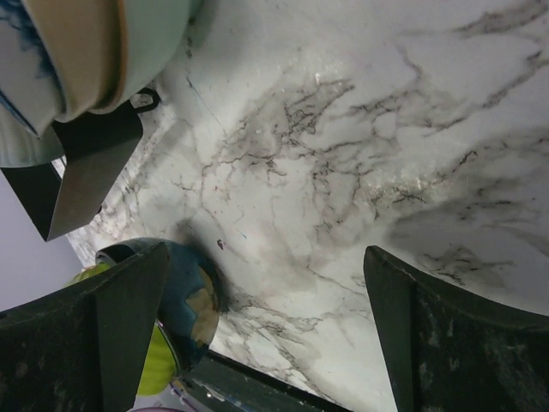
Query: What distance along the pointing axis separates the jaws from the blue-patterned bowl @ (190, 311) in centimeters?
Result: Around 1.9 centimeters.
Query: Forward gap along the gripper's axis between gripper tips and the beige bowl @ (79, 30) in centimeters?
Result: Around 2.3 centimeters.
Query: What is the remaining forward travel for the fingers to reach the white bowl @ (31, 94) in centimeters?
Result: Around 1.8 centimeters.
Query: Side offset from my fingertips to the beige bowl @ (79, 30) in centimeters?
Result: Left 5.3 centimeters.
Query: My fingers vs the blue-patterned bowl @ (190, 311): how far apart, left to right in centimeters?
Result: Left 5.7 centimeters.
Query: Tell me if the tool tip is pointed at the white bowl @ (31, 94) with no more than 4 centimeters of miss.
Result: No.
